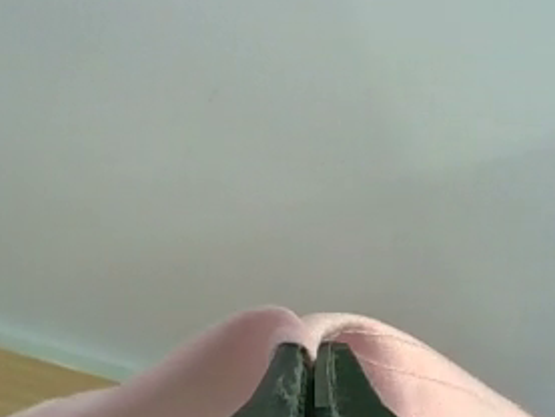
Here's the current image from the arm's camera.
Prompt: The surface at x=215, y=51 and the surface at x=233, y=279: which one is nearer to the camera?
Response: The nearer one is the surface at x=215, y=51.

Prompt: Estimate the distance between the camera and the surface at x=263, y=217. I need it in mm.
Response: Around 900 mm.

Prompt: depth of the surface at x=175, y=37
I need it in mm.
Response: It's about 784 mm away.

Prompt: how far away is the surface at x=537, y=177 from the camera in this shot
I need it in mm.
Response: Estimated at 890 mm.

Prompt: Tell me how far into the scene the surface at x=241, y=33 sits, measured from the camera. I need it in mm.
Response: Looks like 785 mm.

